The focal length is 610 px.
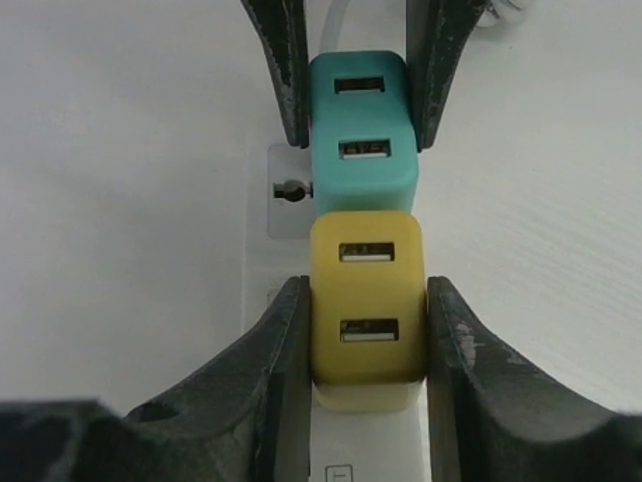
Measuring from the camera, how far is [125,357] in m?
0.203

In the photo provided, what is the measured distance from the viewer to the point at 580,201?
0.223m

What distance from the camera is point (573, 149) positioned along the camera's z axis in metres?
0.232

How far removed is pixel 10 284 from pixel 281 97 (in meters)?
0.131

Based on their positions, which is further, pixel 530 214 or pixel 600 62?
pixel 600 62

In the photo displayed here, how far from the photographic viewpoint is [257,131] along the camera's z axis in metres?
0.237

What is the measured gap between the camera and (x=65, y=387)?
0.201 metres

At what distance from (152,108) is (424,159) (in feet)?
0.353

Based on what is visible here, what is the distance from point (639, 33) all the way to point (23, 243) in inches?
10.43

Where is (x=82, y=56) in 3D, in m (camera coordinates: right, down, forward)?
(-0.096, -0.074, 0.251)

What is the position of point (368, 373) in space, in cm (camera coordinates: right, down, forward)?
(1.0, 2.7, 12.5)

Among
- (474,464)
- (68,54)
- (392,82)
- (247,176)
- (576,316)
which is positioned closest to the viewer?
(474,464)

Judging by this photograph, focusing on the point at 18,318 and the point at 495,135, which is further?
the point at 495,135

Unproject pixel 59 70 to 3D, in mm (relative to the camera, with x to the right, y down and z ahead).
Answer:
(-103, -68, 249)

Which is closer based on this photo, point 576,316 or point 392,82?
point 392,82

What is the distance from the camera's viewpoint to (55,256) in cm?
21.8

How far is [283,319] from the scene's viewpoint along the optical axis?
0.113 metres

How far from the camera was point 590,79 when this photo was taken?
0.245m

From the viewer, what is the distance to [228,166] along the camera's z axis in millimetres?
230

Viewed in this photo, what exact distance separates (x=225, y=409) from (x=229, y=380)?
11 mm

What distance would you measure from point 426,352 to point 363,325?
0.014m

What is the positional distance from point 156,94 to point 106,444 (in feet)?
0.734

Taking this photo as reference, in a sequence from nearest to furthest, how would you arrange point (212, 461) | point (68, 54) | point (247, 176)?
point (212, 461) → point (247, 176) → point (68, 54)
